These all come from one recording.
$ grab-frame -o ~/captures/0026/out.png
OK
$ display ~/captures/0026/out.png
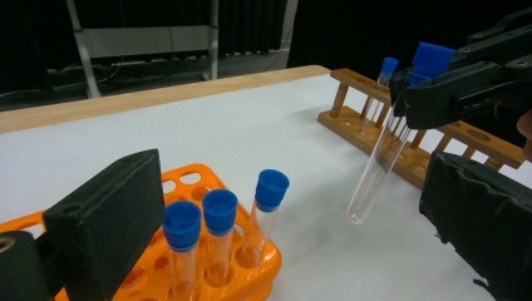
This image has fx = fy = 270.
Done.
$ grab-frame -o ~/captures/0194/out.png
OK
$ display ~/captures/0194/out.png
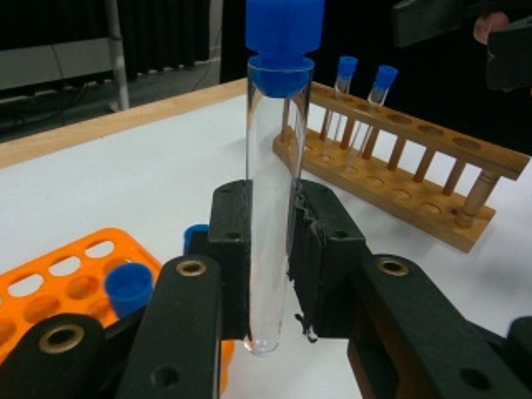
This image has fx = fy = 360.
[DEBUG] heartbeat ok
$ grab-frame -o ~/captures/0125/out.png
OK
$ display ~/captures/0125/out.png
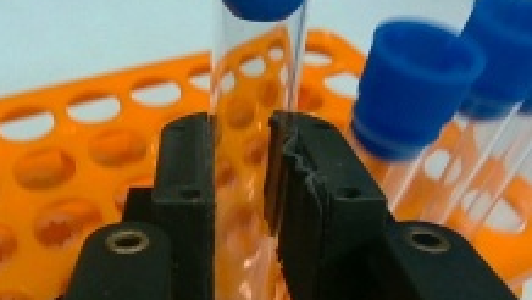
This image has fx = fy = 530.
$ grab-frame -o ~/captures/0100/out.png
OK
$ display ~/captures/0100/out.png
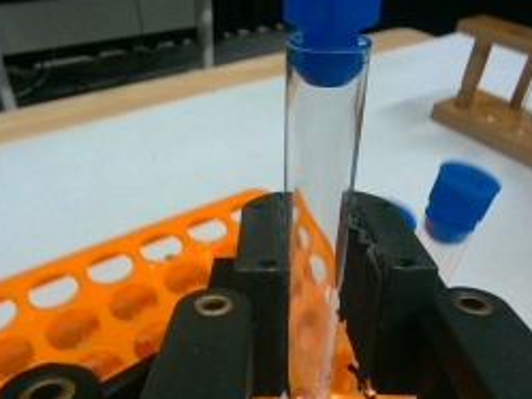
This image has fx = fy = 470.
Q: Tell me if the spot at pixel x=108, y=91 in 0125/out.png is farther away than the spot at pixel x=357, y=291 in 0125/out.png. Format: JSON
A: {"result": true}
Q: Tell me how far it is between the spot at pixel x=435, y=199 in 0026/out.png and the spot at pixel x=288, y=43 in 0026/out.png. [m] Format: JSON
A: {"result_m": 2.899}
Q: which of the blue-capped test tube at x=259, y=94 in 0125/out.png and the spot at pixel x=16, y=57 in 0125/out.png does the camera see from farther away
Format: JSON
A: {"result": "spot at pixel x=16, y=57 in 0125/out.png"}
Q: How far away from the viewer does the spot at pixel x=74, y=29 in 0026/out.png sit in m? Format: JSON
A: {"result_m": 1.326}
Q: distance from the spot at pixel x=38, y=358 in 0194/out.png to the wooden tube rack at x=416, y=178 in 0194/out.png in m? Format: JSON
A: {"result_m": 0.396}
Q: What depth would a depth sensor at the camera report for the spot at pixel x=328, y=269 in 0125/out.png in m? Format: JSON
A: {"result_m": 0.076}
